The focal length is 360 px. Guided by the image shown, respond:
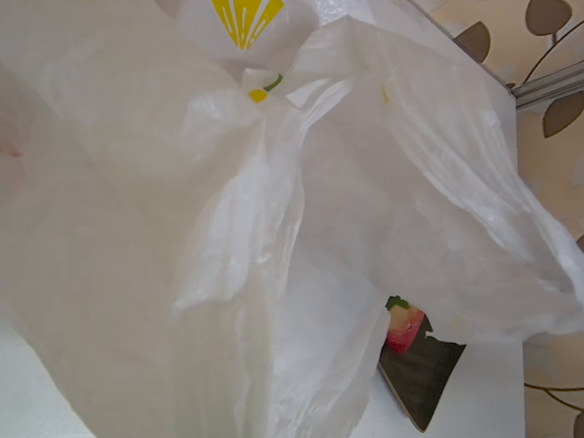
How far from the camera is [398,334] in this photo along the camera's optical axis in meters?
0.398

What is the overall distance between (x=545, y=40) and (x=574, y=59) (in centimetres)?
9.0

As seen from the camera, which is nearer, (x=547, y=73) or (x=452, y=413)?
(x=452, y=413)

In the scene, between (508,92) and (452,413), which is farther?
(508,92)

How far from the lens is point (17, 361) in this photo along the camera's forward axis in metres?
0.201

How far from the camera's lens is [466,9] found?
664 millimetres

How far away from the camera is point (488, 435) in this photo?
57.9 cm

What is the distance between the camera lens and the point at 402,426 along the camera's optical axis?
0.448m

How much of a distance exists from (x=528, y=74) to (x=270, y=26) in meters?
0.760

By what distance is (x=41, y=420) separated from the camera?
0.204 m

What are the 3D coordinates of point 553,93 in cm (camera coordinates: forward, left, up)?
(82.0, -49.6, 22.1)

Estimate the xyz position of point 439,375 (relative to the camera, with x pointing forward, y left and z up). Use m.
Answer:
(0.489, -0.188, -0.193)

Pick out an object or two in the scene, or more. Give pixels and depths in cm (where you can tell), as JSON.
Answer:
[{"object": "white plastic bag", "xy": [163, 185]}, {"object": "dark plate", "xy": [420, 375], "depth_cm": 46.3}]

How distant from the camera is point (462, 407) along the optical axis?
542mm

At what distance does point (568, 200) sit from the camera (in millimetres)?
776

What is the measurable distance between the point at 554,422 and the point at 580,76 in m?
0.591

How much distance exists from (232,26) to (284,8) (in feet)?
0.134
